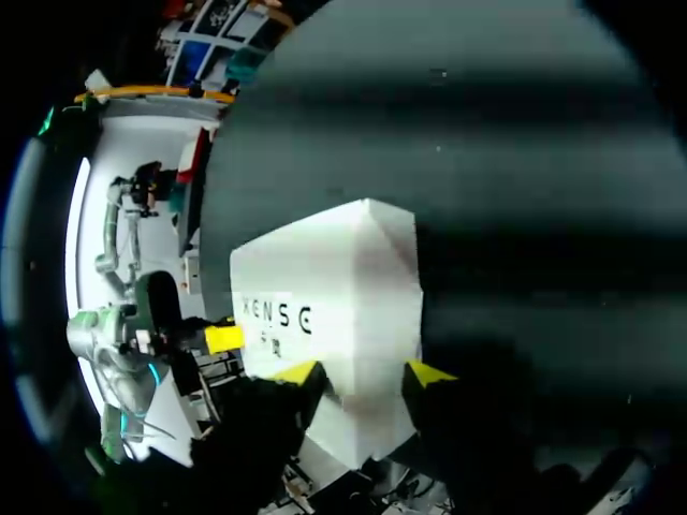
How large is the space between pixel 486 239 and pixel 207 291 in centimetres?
65.5

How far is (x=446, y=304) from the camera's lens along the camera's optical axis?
11.6 centimetres

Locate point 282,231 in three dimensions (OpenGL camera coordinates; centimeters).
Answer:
(-5.0, 2.8, -14.0)

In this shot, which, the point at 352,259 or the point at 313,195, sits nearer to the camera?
the point at 352,259

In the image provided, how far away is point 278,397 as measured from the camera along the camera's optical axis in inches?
2.73

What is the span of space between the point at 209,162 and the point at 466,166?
0.835 m

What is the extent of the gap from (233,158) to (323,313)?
43.9 cm

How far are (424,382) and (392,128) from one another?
0.502 feet

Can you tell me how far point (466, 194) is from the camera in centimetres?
10.4

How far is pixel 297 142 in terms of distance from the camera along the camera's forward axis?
0.205 metres

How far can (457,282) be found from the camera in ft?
0.365

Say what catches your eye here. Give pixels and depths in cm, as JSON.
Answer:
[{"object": "box", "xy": [323, 302], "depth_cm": 11.2}]

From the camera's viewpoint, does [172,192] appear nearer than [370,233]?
No

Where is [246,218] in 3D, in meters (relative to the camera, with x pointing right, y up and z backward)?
(-0.167, 0.083, -0.298)

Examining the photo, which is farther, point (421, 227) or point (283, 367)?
point (283, 367)

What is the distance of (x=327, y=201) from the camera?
175 mm

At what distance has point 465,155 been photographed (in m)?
0.101

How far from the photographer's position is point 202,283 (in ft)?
1.971
